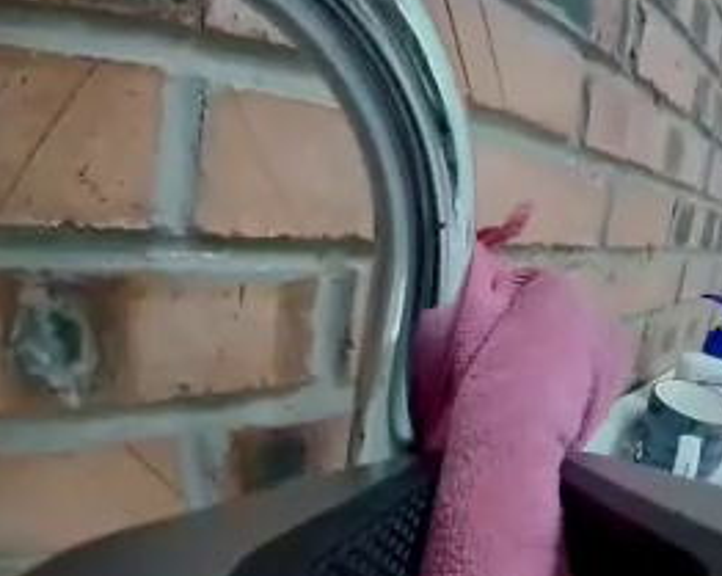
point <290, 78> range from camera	0.13 m
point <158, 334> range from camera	0.14 m
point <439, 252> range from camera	0.09 m
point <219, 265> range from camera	0.15 m
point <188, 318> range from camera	0.15 m
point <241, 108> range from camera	0.13 m
